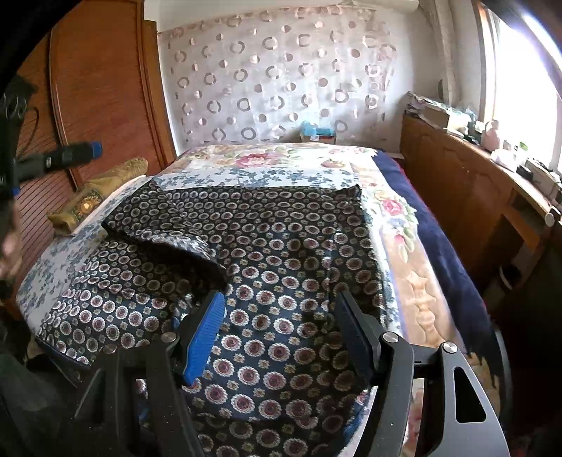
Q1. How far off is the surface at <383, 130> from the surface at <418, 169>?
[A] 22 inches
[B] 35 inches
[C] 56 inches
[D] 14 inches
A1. A

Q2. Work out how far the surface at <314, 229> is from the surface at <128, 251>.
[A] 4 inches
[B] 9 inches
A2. B

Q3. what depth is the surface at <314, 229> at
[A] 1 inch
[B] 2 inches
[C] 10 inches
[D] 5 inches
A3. C

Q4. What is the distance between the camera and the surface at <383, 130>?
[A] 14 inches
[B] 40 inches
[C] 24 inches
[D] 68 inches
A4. D

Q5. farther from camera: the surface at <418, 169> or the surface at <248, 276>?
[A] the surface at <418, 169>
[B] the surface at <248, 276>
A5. A

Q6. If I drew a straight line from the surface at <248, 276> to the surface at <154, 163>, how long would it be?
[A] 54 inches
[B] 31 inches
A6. A

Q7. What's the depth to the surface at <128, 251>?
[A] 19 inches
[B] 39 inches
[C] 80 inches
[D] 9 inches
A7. D

